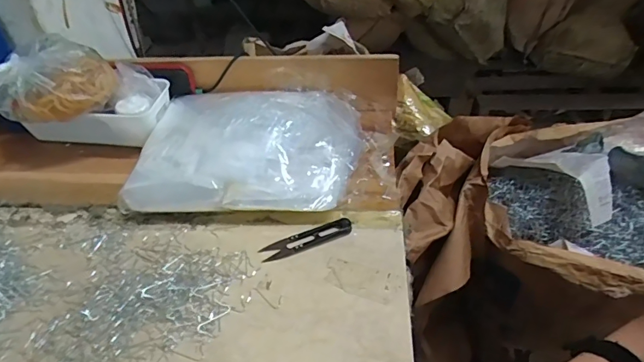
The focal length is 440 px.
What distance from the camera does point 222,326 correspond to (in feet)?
1.358

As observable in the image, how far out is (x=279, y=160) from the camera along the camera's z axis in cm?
49.7

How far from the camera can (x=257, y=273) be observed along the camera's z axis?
454mm

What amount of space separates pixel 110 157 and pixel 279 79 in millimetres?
251

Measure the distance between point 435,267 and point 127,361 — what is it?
387mm

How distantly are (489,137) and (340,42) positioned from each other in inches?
20.07

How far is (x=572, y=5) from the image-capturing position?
156.7 cm

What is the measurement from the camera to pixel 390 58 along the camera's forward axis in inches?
22.87

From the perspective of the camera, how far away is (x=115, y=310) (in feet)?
1.404

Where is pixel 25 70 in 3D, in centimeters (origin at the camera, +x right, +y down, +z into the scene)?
(-34.9, -13.1, 52.3)

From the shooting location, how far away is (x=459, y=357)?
2.510ft

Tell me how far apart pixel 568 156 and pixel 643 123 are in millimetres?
162

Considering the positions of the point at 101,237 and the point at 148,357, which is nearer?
the point at 148,357

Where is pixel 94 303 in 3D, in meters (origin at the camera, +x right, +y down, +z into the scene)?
(-0.226, 0.122, 0.435)

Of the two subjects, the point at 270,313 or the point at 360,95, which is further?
the point at 360,95

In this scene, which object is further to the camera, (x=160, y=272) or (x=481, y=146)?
(x=481, y=146)

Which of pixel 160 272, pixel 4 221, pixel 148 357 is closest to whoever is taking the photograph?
pixel 148 357

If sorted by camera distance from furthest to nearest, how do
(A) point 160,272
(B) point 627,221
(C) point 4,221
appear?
(B) point 627,221 → (C) point 4,221 → (A) point 160,272

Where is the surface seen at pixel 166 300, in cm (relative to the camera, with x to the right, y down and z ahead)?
(-15.4, 11.8, 43.4)

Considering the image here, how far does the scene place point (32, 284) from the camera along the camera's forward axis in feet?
1.486

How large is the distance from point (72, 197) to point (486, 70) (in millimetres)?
1553

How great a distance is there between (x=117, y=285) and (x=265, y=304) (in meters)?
0.156

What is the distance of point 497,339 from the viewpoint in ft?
2.342
